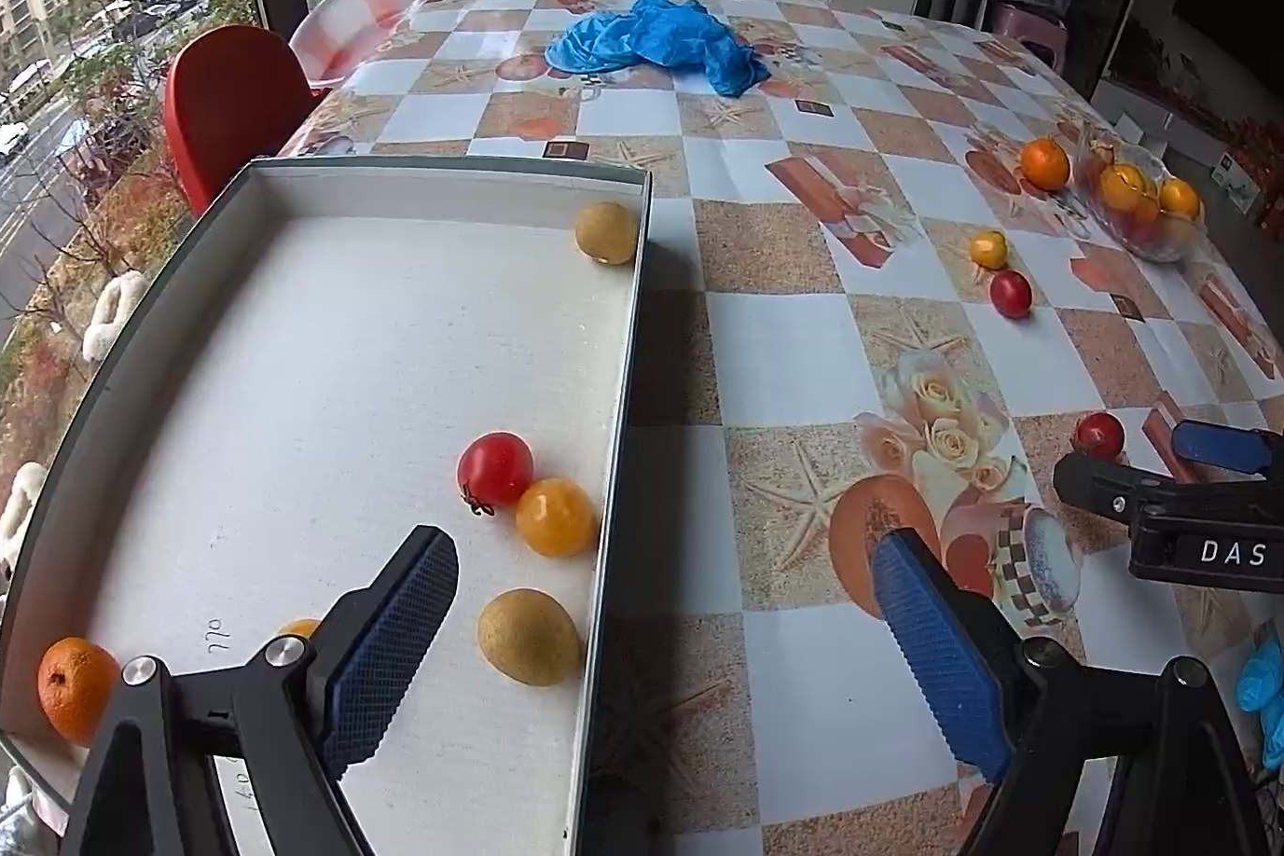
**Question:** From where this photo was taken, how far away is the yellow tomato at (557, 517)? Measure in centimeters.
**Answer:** ~15.3 cm

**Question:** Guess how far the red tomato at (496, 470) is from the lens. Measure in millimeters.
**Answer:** ~158 mm

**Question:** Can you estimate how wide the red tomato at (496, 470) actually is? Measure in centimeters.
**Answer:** ~2.4 cm

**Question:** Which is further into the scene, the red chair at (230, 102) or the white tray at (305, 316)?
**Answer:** the red chair

